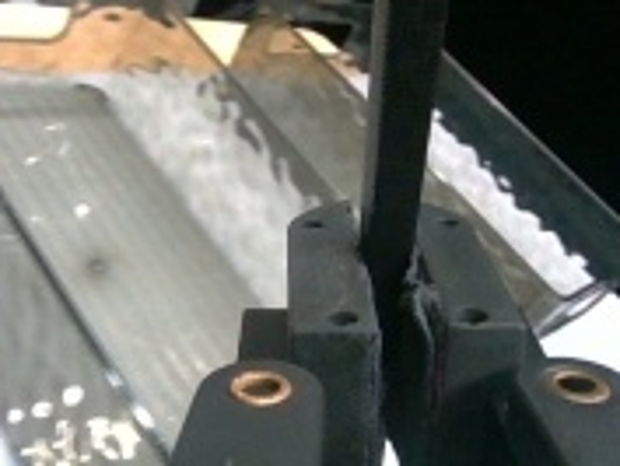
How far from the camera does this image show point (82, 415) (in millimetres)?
225

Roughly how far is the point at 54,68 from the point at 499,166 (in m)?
0.308

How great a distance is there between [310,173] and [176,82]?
10.0 centimetres

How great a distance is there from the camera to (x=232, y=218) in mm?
388

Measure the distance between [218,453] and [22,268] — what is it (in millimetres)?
190

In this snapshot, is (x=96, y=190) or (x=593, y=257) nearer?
(x=96, y=190)

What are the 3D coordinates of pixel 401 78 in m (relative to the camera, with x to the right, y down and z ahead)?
(0.009, -0.016, 0.078)

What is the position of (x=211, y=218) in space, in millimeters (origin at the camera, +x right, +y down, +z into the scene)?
(-51, -7, 397)

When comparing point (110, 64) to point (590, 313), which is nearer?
point (110, 64)

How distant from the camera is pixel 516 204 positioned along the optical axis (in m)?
0.543

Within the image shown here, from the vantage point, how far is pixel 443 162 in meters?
0.576

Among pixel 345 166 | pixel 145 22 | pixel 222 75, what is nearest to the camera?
pixel 222 75

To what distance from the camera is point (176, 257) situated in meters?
0.373

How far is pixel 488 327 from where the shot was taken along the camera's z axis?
0.249 feet

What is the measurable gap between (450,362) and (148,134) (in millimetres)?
366

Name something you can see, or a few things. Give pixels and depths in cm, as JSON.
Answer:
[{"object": "chopstick", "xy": [408, 47], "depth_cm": 7.6}]

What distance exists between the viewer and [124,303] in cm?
33.5

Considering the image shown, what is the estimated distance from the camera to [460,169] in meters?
0.567
